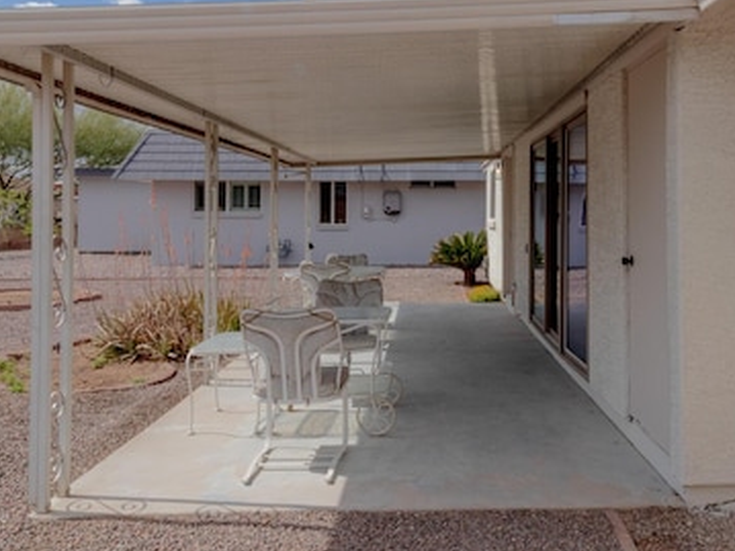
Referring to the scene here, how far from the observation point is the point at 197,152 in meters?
19.2

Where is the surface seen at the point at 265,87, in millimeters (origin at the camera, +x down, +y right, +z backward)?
(-1533, -817, -5001)

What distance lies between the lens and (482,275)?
1605cm

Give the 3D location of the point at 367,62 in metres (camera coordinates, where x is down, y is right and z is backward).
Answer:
(-1.45, 0.01, -4.14)

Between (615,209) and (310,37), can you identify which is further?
(615,209)

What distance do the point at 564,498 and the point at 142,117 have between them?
4941 mm

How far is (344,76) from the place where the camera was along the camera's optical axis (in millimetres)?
4638

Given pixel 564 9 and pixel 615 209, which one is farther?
pixel 615 209

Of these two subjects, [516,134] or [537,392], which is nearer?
[537,392]

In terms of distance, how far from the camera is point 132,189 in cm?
2190

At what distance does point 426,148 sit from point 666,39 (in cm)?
741

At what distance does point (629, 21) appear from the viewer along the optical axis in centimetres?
312

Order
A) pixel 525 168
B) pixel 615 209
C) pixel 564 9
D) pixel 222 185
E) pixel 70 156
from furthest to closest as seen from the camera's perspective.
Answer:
pixel 222 185, pixel 525 168, pixel 615 209, pixel 70 156, pixel 564 9

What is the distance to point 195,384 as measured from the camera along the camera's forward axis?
6.62 metres

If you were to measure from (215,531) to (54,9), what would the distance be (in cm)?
284

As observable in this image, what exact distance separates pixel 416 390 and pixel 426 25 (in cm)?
386

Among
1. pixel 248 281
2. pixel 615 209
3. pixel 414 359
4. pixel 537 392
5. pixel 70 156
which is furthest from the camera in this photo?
pixel 248 281

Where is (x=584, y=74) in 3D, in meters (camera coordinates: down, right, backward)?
(-1.68, 1.82, -4.97)

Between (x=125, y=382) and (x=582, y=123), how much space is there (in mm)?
5237

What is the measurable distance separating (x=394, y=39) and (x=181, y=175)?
1618 centimetres

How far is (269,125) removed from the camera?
7340 millimetres

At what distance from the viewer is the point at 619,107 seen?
4463mm

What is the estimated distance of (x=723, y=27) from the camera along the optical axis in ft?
10.6
